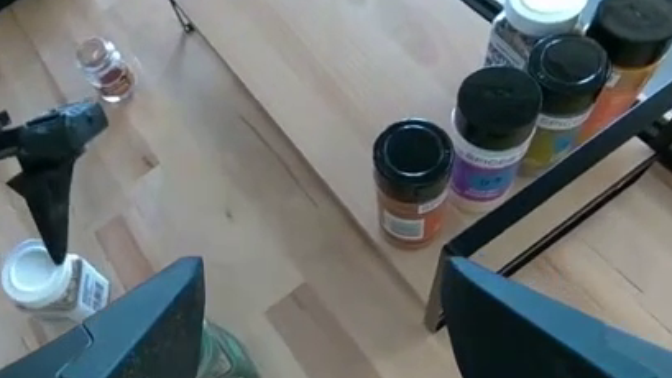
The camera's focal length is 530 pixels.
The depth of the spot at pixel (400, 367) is sixteen inches.
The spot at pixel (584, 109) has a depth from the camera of thirteen inches.
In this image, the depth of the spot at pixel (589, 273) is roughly sixteen inches.
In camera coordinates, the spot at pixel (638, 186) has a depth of seventeen inches.
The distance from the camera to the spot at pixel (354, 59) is eighteen inches.
